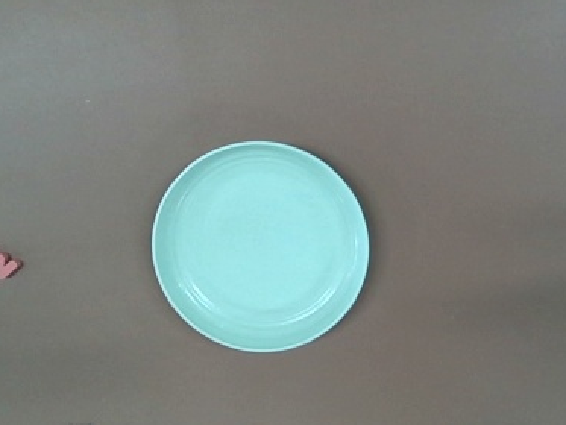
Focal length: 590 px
Pixel (443, 58) lies at roughly 20.4 in from the camera.
The distance from the camera to pixel (255, 116) is 21.4 in.
The picture puts pixel (372, 424) at a depth of 23.1 in.
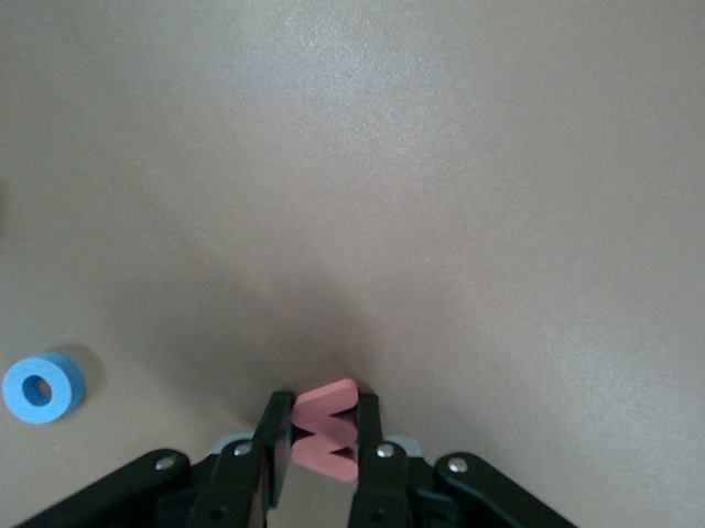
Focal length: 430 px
Pixel (666, 428) lies at roughly 6.2 in from the camera.
The distance from the camera to pixel (140, 404) is 6.3 in.
The picture puts pixel (31, 382) at a depth of 6.0 in.
